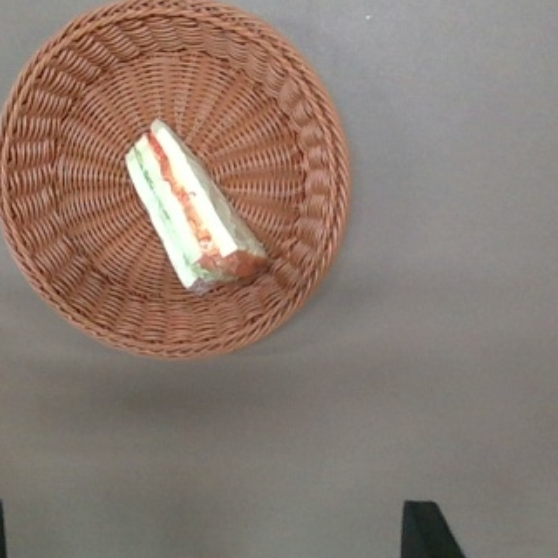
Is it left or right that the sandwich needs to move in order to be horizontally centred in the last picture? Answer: Right
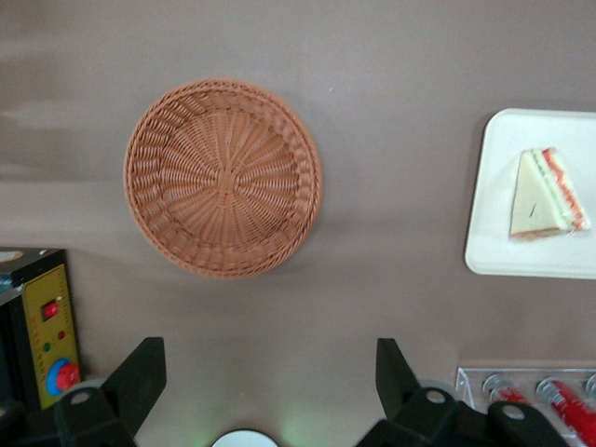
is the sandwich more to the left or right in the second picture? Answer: Right
